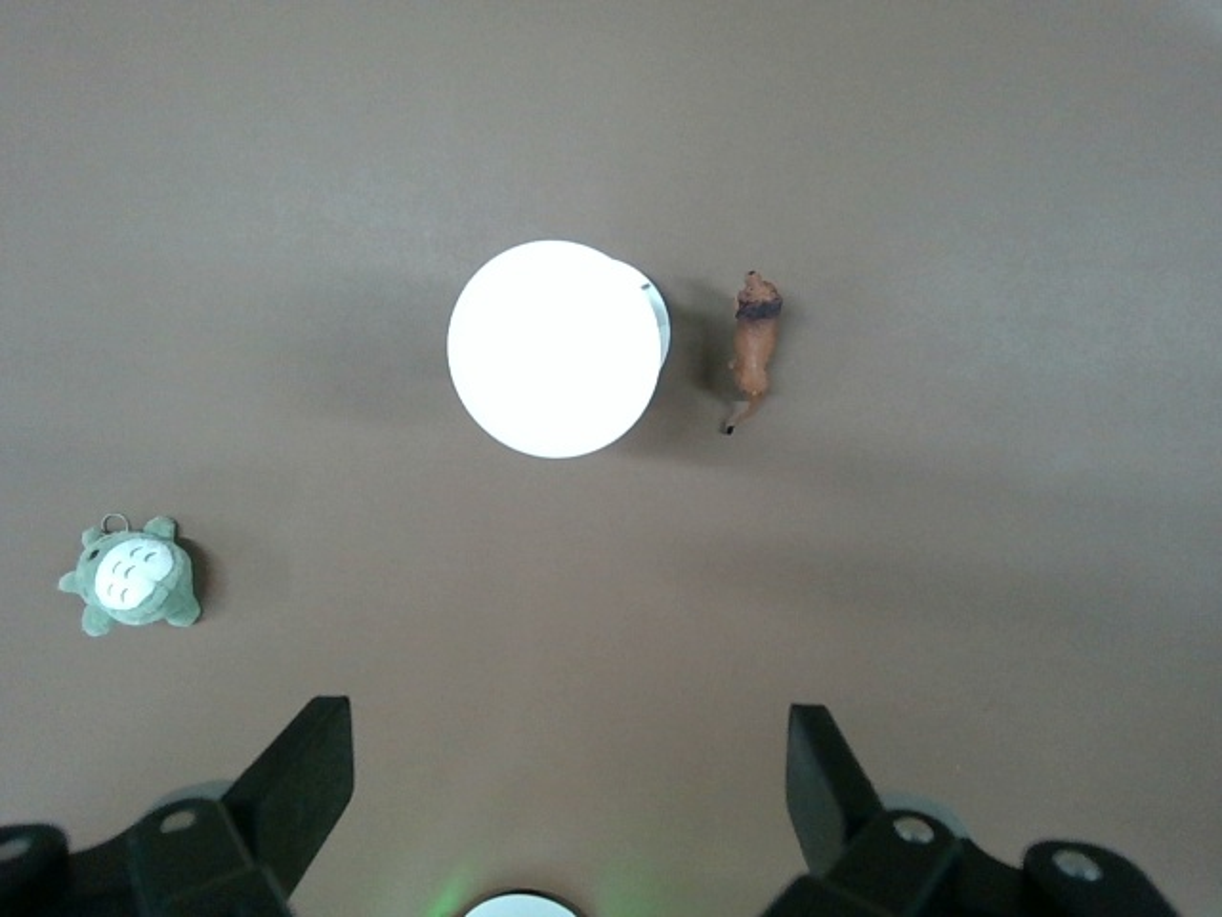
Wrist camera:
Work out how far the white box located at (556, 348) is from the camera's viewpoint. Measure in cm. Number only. 39.6
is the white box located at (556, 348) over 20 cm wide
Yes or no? No
